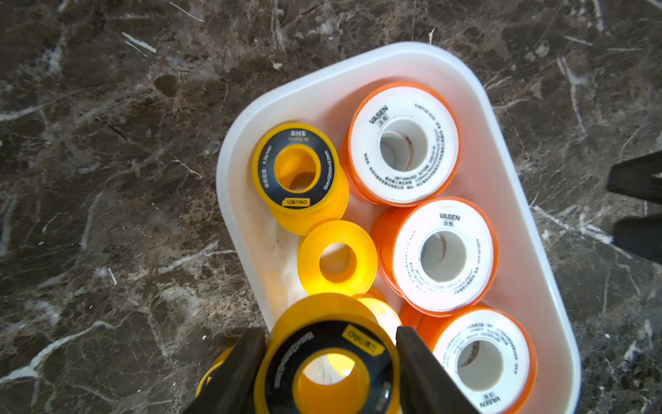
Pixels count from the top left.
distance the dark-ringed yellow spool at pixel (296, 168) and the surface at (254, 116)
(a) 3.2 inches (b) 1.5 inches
b
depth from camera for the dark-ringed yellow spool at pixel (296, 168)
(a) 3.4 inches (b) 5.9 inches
b
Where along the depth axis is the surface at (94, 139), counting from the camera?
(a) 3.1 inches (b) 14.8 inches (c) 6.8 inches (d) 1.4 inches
c
